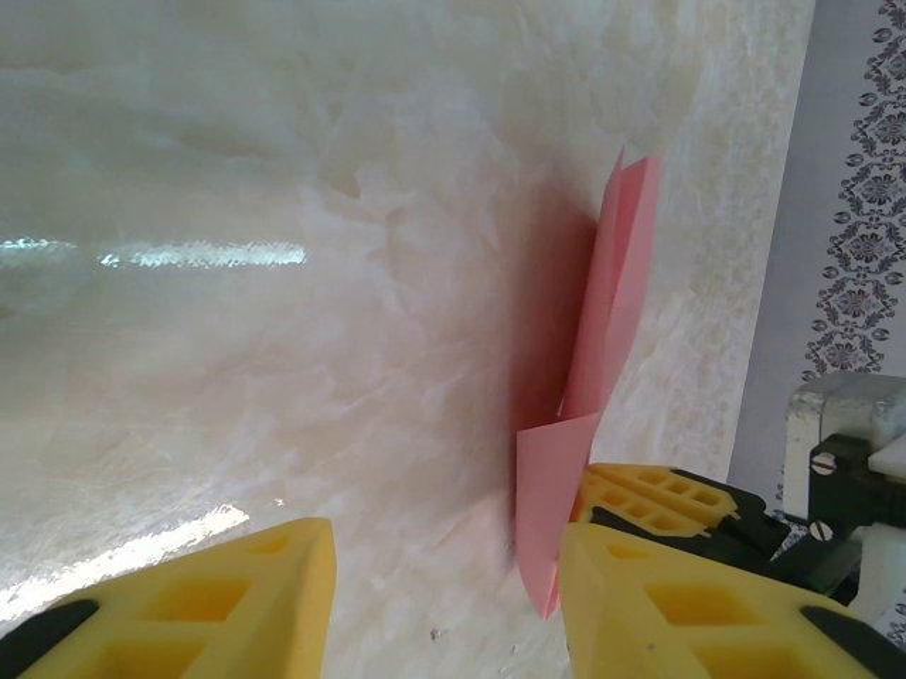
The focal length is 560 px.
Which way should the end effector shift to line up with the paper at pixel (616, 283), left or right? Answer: It's right for the paper at pixel (616, 283).
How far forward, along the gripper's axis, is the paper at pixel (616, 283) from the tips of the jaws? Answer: 12.8 centimetres along the approach axis.
